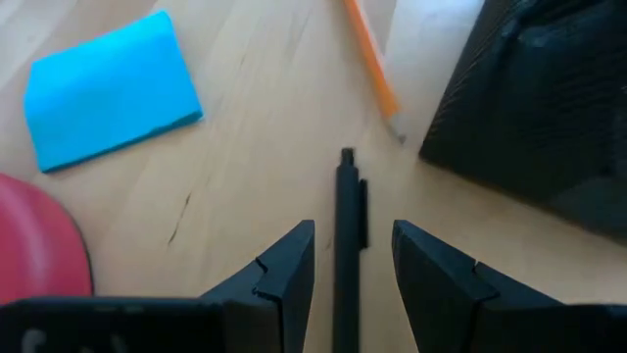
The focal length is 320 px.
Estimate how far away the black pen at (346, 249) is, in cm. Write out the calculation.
True span ~ 1.0 cm
Edges: (334, 249), (360, 250)
Span in the image = sqrt((360 - 334)**2 + (250 - 249)**2) = 26 px
Depth = focal length * true span / span in the image = 320 * 1.0 / 26 = 12.3 cm
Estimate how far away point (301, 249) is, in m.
0.080
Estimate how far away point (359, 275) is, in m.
0.121
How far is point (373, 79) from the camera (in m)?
0.162
